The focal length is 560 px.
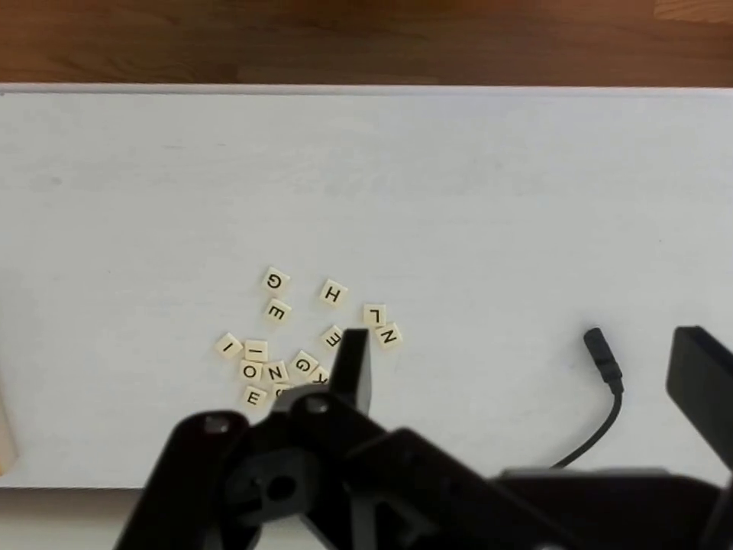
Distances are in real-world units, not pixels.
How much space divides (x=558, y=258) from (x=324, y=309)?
19.7 centimetres

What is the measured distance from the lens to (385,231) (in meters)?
0.449

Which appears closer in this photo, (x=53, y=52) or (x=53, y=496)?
(x=53, y=496)

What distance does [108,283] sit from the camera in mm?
492

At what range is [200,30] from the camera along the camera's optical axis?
1.068 metres

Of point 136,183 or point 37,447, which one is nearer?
point 136,183

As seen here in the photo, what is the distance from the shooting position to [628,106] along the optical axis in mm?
397

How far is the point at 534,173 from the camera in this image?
0.421m

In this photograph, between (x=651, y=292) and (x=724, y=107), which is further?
(x=651, y=292)

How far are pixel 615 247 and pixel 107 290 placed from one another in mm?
421

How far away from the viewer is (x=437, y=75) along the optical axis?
3.359 ft

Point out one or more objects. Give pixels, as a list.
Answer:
- black cable (602, 355)

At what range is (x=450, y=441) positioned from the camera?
1.653 feet

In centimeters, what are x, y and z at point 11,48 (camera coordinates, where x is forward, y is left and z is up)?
(112.6, 66.4, 42.6)

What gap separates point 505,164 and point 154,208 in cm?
27.9

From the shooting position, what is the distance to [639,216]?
0.421 meters

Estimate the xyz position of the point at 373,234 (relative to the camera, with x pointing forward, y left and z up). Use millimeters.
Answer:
(451, -6, 32)

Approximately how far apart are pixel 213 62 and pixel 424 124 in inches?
31.20
